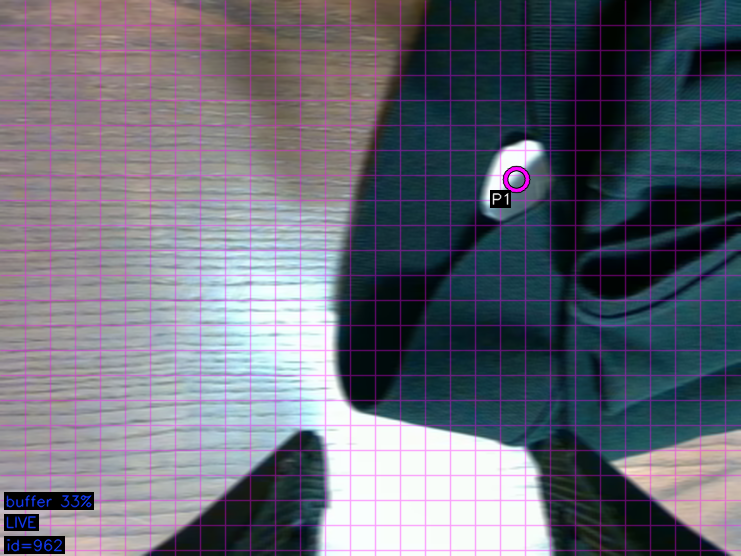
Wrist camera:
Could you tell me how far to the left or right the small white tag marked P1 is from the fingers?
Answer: Right 2.7 cm.
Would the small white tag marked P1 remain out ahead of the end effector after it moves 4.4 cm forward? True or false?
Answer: True.
